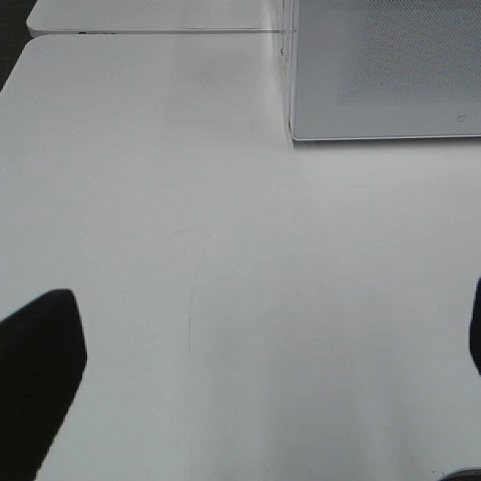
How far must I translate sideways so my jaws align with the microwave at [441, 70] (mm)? Should be 160 mm to the right.
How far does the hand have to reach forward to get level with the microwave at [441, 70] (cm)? 38.8 cm from the fingertips.
